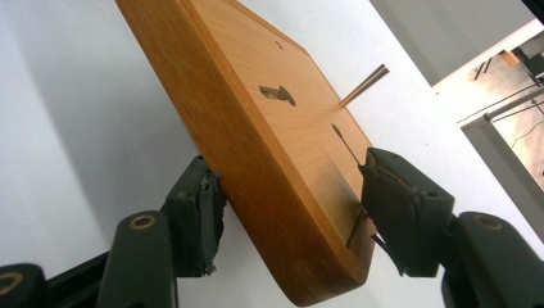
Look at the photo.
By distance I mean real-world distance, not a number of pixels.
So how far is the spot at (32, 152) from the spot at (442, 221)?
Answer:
I'd say 15.1 cm.
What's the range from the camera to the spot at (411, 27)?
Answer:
About 150.8 cm.
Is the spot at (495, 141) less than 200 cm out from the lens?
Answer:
Yes
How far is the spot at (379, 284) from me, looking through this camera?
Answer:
Close to 18.3 cm.
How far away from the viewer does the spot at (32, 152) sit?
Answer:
It's about 11.6 cm away.
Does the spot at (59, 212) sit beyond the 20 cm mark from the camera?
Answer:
No
